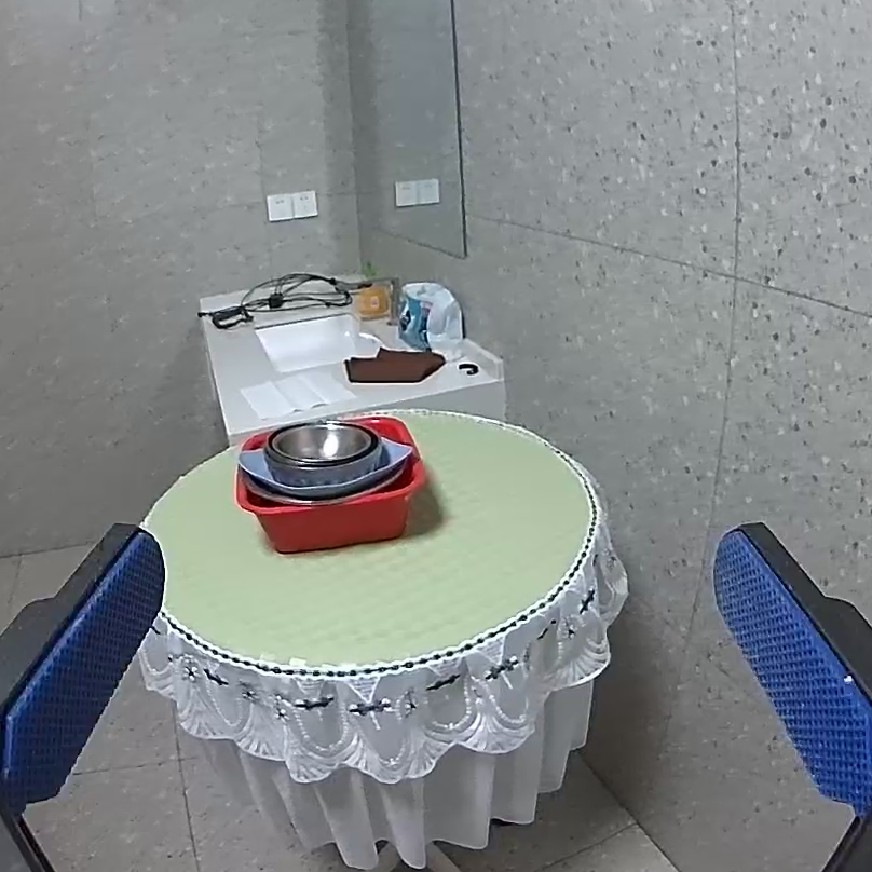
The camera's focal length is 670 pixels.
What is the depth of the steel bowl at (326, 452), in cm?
76.3
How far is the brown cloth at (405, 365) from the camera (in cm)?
151.8
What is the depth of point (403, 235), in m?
1.84
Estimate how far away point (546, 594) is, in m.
0.65
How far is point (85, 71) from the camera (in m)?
1.80
